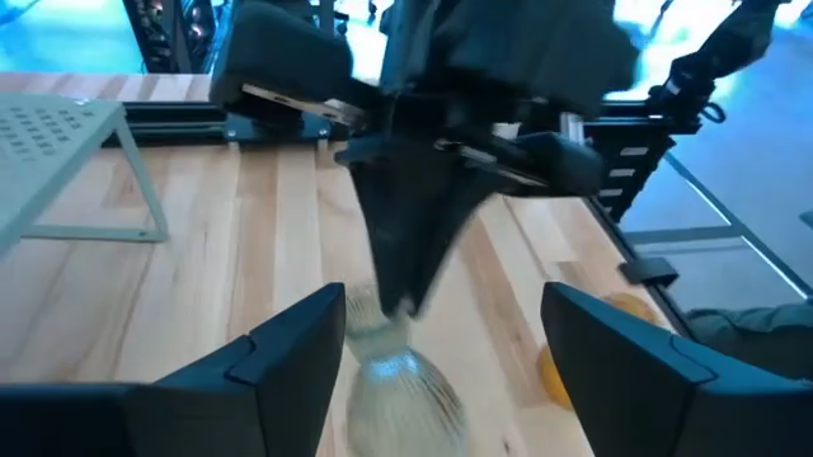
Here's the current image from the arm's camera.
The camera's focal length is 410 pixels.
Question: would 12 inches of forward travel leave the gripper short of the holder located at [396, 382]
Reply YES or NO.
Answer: NO

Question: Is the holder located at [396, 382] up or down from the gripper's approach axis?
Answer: down

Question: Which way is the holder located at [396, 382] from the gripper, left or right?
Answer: left

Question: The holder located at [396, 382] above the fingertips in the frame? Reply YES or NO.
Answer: NO

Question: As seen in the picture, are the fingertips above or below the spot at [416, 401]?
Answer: above

